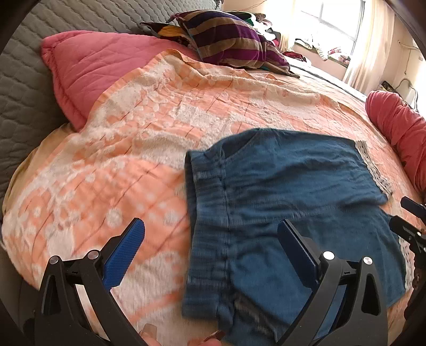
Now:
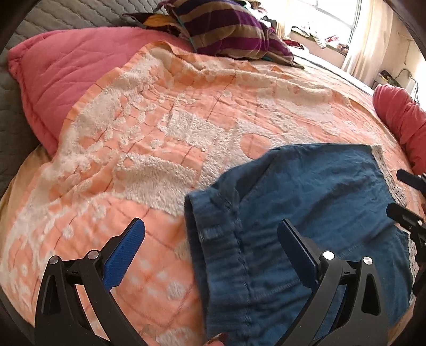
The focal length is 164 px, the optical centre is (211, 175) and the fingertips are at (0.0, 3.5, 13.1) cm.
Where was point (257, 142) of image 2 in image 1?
[244, 128]
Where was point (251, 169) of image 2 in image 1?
[235, 139]
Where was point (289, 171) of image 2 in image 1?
[265, 144]
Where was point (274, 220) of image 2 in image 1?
[251, 173]
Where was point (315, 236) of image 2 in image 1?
[288, 192]
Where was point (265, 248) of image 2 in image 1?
[242, 188]
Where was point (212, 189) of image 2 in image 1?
[206, 151]
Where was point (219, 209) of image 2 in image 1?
[209, 160]
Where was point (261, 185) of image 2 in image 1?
[243, 151]
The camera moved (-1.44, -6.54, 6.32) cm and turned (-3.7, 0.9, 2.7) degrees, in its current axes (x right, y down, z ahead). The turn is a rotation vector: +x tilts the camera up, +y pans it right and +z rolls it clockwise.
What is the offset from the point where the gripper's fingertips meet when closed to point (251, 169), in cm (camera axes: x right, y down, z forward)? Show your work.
In image 1: (235, 139)
Lens distortion: small
Without the rotation = (235, 139) rotated by (3.7, -0.9, -2.7) degrees = (231, 127)
Shift in y = 127 - 169 = -42 px
Pixels from centre = 127 - 175 = -48 px
Depth = (focal length * move down - pixels from centre * move ahead) / shift = (164 * (-6.54) - (-48) * 6.32) / (-42) = (-1072.56 - (-303.36)) / (-42) = -769.2 / (-42) = 18.3 cm
Right of the camera = (x - centre x) * depth / focal length = (251 - 211) * 18.3 / 164 = 4.5 cm
Down from the camera = (y - centre y) * depth / focal length = (169 - 175) * 18.3 / 164 = -0.7 cm
From the fingertips = (right, down, depth) - fingertips = (4.5, -0.7, 18.3) - (0.0, 3.5, 13.1) = (4.5, -4.2, 5.2) cm
Between the fingers? no
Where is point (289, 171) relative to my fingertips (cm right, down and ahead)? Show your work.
In image 1: (265, 144)
Lens distortion: small
Without the rotation = (265, 144) rotated by (3.7, -0.9, -2.7) degrees = (261, 131)
Shift in y = 131 - 171 = -40 px
Pixels from centre = 131 - 175 = -44 px
Depth = (focal length * move down - pixels from centre * move ahead) / shift = (164 * (-6.54) - (-44) * 6.32) / (-40) = (-1072.56 - (-278.08)) / (-40) = -794.48 / (-40) = 19.9 cm
Right of the camera: about 10.4 cm
Down from the camera: about -0.5 cm
From the fingertips = (right, down, depth) - fingertips = (10.4, -0.5, 19.9) - (0.0, 3.5, 13.1) = (10.4, -4.0, 6.8) cm
Between the fingers? no
